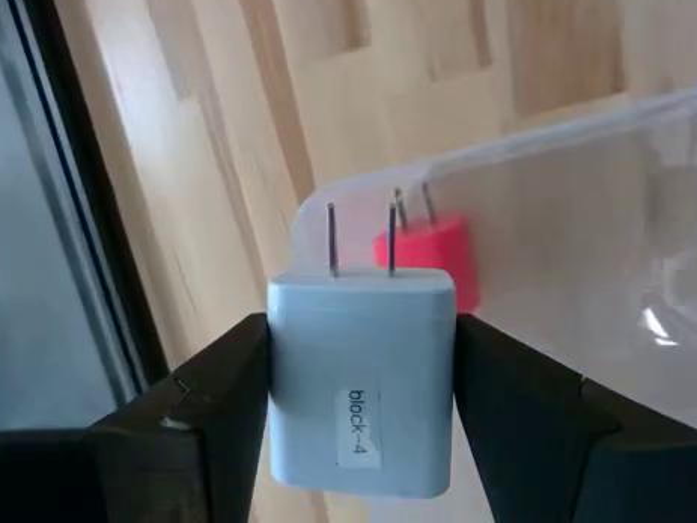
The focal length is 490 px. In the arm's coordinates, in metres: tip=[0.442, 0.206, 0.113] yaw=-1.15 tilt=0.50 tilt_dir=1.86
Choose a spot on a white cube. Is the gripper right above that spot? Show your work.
White cube: pixel (363, 376)
Going straight down, the gripper lands at: (372, 340)
Gap right in the image ≈ 0.004 m
Gap up in the image ≈ 0.000 m
Image right, in the arm's axes = (cos(yaw), sin(yaw)) = (cos(-1.15), sin(-1.15)) = (0.408, -0.913)
Image up, in the arm's axes = (-sin(yaw), cos(yaw)) = (0.913, 0.408)
Move = gap right · image right + gap up · image up = 0.004 · (0.408, -0.913) + 0.000 · (0.913, 0.408) = (0.002, -0.004) m
Target = tip + move = (0.442, 0.206) + (0.002, -0.004) = (0.444, 0.202) m
Distance to move = √(0.002² + (-0.004)²) = 0.004 m
Lined up (within 0.02 m)? 0.004 < 0.02, so yes
